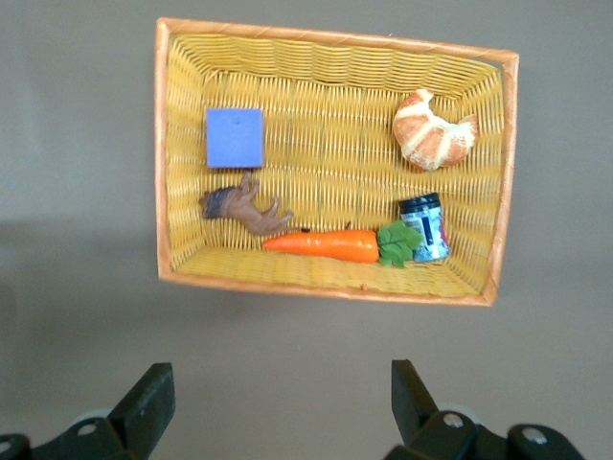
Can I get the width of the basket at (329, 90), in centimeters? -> 39.3
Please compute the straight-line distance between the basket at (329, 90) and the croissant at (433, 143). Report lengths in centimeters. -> 14.3
